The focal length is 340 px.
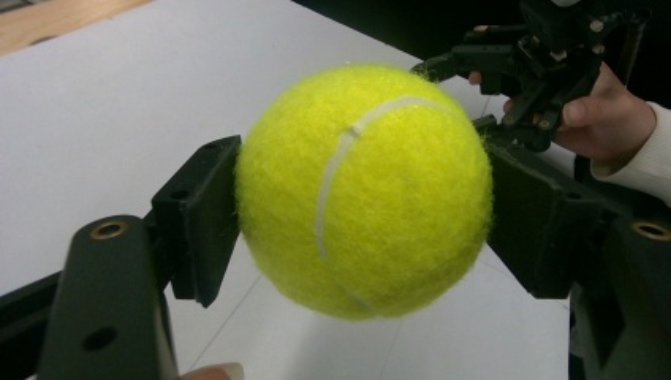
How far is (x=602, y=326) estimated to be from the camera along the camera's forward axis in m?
0.069

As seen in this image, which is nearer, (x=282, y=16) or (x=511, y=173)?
(x=511, y=173)

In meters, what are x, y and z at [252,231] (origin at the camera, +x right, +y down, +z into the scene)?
(-0.022, 0.011, 0.090)

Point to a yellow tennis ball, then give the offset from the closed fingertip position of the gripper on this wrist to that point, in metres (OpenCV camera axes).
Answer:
(364, 190), offset (0.002, 0.005, -0.031)

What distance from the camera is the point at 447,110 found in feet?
0.280

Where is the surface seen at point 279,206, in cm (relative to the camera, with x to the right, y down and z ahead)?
(-1.3, 0.4, 8.3)

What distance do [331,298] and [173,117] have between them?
0.259 m

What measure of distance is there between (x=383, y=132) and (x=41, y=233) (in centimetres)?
23.2

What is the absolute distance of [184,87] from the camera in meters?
0.316

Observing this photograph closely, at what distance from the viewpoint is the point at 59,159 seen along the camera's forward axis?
9.52 inches

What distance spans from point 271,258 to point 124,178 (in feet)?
0.676

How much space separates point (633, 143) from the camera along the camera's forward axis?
0.278m

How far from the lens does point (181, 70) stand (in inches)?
12.98

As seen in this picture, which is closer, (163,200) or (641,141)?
(163,200)

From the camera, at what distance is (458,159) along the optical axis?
3.25 inches

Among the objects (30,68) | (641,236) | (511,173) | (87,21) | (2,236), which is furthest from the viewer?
(87,21)

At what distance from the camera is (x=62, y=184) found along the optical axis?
0.230 m

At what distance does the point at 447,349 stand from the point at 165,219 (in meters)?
0.200
